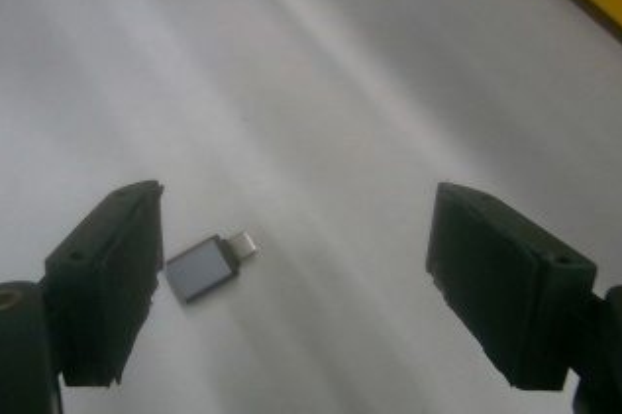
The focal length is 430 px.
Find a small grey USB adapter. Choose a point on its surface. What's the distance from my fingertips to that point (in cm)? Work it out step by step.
Where the fingertips would meet: pixel (290, 203), depth ≈ 11.2 cm
Small grey USB adapter: pixel (203, 267), depth ≈ 13.0 cm
Forward = object depth − fingertip depth = 13.0 − 11.2 = 1.8 cm
Right of the fingertips ≈ -2.5 cm
Down from the fingertips ≈ 2.1 cm
Total distance = √(forward² + right² + down²) = √(1.8² + (-2.5)² + 2.1²) = 3.7 cm
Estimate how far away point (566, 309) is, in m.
0.064
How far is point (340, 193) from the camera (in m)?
0.148
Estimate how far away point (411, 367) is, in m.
0.129
